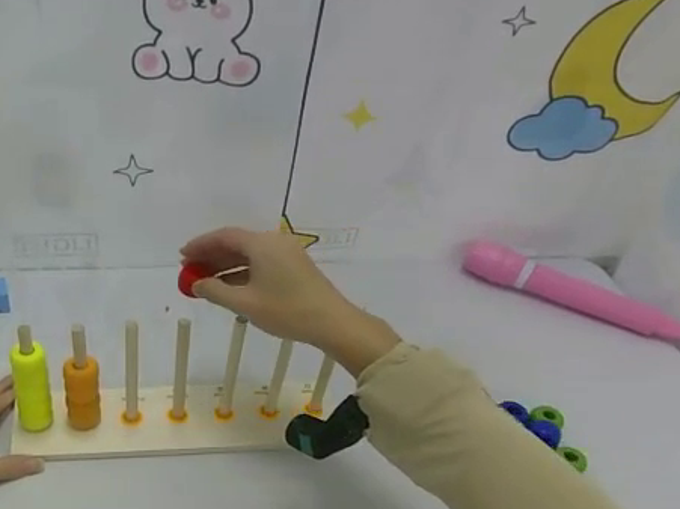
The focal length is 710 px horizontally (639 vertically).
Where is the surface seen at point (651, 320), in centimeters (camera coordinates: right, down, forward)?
(31.7, 8.0, 83.8)

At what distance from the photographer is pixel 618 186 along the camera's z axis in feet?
2.86

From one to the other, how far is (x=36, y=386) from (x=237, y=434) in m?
0.18

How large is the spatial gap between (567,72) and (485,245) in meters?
0.22

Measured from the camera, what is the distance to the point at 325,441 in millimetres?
467

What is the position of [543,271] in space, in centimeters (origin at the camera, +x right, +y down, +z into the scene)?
(21.6, 2.3, 85.3)

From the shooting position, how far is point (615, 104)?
0.80 metres

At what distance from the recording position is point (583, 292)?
853 mm

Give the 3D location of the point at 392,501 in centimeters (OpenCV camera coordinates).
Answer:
(4.1, 22.1, 58.5)

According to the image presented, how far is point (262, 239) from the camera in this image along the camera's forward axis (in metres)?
0.49

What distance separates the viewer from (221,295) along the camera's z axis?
0.51 m

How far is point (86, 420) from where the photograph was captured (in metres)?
0.56

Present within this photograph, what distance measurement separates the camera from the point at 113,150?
0.68 meters

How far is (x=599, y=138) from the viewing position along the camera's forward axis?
2.694ft

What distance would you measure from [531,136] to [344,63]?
0.745 feet
